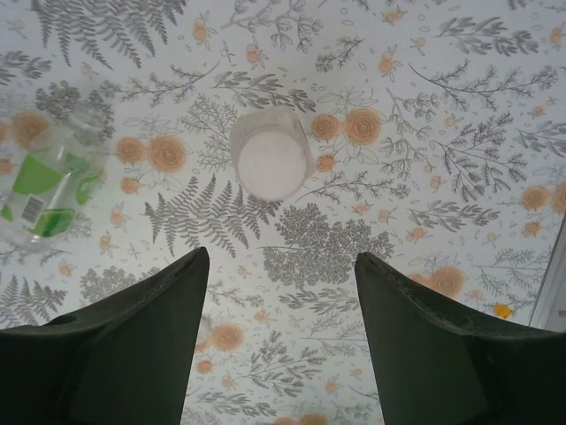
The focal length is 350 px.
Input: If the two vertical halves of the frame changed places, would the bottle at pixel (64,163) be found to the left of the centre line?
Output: no
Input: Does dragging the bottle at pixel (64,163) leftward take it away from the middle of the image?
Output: yes
